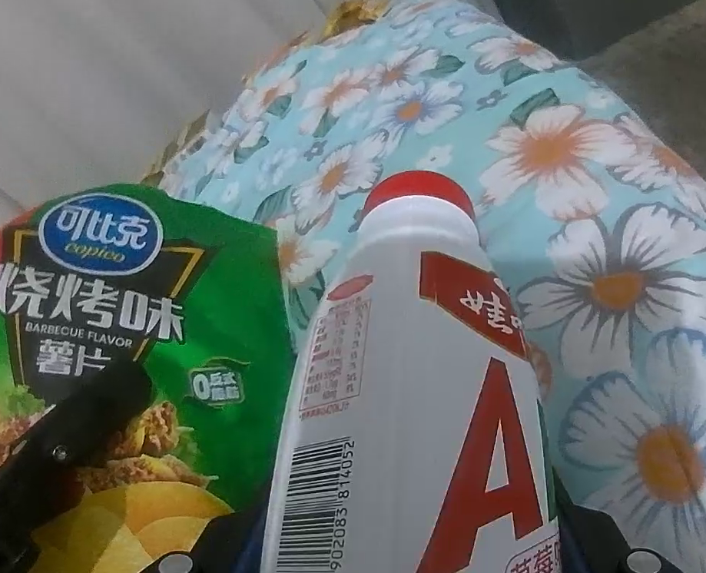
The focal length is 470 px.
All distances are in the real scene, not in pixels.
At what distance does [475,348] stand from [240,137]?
1.251 ft

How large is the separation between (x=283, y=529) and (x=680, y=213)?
16.5cm

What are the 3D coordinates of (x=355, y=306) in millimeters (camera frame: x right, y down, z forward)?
(1, 5, 115)

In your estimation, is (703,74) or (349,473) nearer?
(349,473)

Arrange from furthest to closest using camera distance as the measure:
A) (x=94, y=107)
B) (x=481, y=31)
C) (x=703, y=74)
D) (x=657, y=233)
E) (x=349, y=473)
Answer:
(x=94, y=107) > (x=703, y=74) > (x=481, y=31) > (x=657, y=233) > (x=349, y=473)

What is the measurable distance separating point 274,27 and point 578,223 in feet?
3.538

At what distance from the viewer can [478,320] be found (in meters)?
0.106

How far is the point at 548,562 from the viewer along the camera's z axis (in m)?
0.072

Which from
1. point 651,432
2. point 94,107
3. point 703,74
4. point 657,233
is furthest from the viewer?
point 94,107

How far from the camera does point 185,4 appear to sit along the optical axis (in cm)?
91.4

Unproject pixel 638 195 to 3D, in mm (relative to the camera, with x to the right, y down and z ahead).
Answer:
(107, -39, 155)

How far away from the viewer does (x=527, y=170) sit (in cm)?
19.6

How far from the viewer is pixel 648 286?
13.5 centimetres

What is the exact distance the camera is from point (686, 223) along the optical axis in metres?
0.139

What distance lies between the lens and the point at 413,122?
27.1 centimetres

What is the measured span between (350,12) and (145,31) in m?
0.768

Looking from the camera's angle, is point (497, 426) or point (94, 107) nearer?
point (497, 426)

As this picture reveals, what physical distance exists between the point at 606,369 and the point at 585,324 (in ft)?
0.059

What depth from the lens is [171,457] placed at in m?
0.165

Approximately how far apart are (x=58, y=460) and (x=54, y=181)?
4.171 feet

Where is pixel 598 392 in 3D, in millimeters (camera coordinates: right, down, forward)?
(74, 31, 127)

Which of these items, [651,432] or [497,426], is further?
[651,432]

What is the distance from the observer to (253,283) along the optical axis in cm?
23.4
